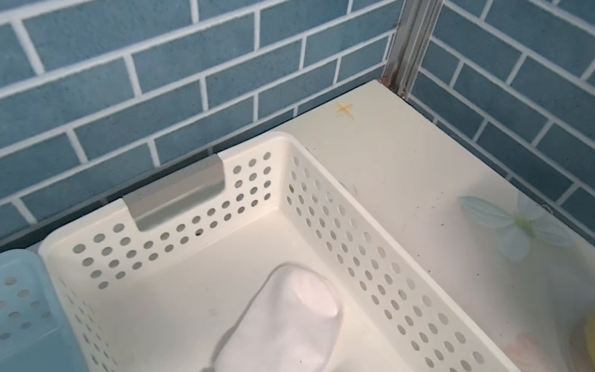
depth of the spot at column 459, row 119 relative to the spot at column 581, row 81, how much more
Answer:
11.7 centimeters
how much farther is the spot at column 532, row 178 compared to the spot at column 99, row 107
Answer:
16.4 centimeters
Estimate the distance from the camera to the spot at column 89, row 171.
Answer:
33.0 centimeters
Does the spot at column 28, row 25 fall at a range of less than 20 centimeters from the camera? Answer yes or no.
Answer:
no
Say the depth of the spot at column 360, row 208.
Answer:
26.6 centimeters
